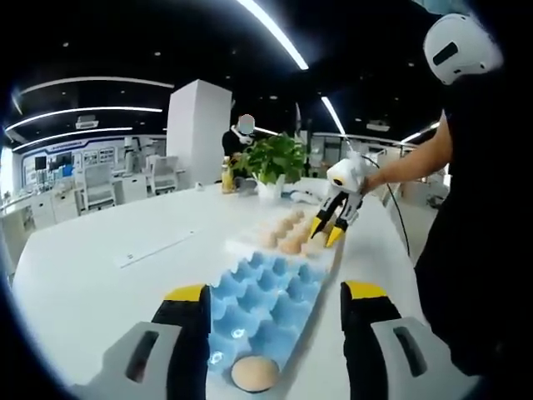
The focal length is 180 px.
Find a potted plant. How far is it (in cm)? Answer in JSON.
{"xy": [275, 160], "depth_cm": 78.5}
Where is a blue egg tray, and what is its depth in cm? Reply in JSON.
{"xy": [263, 302], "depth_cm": 21.5}
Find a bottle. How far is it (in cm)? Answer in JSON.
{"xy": [226, 171], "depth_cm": 97.6}
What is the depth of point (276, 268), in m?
0.30
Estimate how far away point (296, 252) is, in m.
0.34
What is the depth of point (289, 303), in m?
0.21
